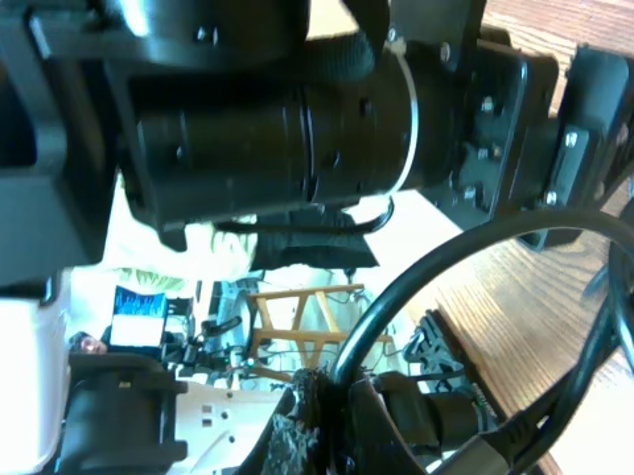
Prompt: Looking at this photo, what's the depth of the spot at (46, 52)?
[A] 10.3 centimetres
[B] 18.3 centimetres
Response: [A]

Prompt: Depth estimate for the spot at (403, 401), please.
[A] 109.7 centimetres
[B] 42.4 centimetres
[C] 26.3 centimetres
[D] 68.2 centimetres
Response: [B]

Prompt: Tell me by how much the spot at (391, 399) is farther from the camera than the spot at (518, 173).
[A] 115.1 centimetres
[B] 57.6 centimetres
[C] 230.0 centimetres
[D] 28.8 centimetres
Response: [D]

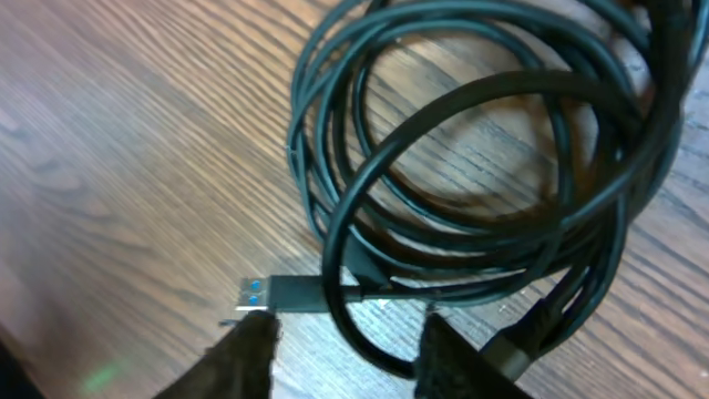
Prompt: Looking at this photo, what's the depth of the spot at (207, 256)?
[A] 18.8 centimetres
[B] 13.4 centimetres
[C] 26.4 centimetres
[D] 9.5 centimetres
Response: [A]

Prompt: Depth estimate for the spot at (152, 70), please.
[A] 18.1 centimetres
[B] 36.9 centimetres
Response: [A]

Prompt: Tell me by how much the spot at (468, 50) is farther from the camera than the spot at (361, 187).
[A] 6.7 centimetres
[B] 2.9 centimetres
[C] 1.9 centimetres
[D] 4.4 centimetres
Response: [D]

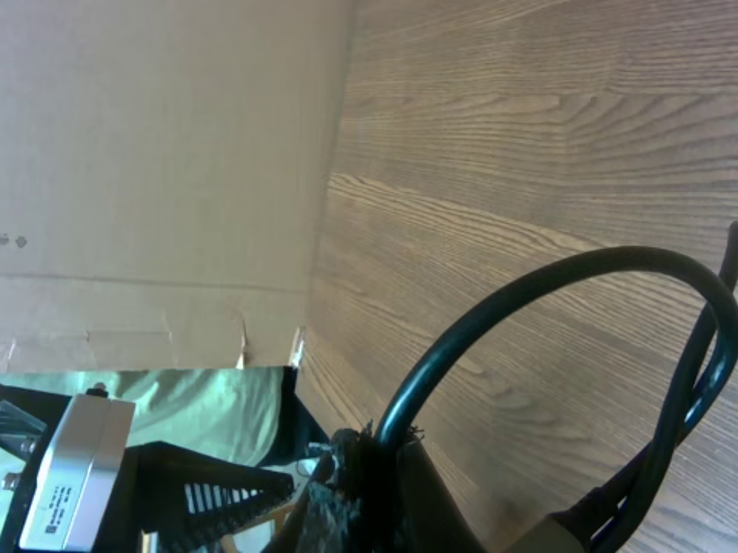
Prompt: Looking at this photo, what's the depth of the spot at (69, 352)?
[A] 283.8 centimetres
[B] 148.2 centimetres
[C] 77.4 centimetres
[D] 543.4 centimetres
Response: [C]

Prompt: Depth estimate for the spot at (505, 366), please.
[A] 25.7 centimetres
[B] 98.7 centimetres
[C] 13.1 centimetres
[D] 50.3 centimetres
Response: [D]

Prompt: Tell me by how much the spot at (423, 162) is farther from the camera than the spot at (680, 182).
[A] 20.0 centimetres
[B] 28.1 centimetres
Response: [B]

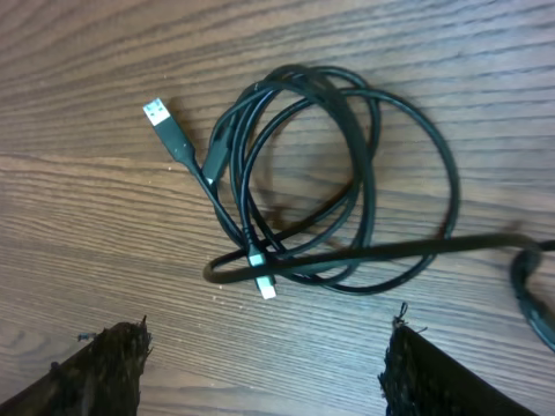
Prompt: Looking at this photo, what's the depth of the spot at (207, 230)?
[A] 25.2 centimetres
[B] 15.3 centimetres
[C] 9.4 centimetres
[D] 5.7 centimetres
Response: [A]

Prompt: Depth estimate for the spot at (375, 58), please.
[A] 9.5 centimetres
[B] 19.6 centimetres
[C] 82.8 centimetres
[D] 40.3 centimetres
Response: [B]

